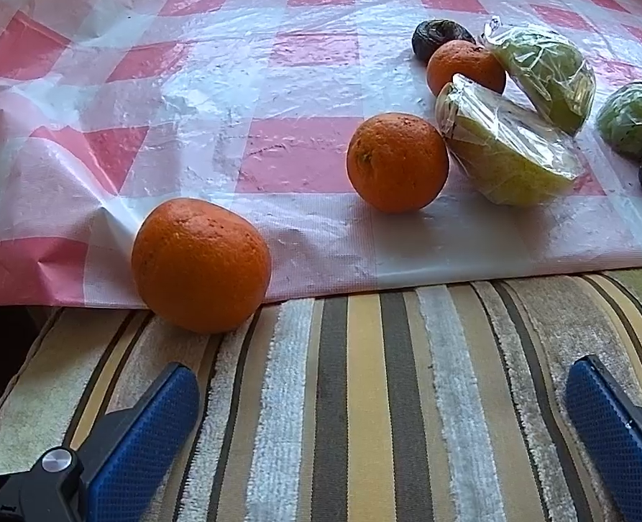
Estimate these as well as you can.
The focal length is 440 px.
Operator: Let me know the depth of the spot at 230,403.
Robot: Around 4.6 inches.
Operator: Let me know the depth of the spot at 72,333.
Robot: Around 5.6 inches.
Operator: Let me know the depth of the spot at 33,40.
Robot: Around 10.0 inches.
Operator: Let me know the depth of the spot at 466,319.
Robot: Around 5.0 inches.
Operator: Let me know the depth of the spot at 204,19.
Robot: Around 12.2 inches.
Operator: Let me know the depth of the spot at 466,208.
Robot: Around 6.7 inches.
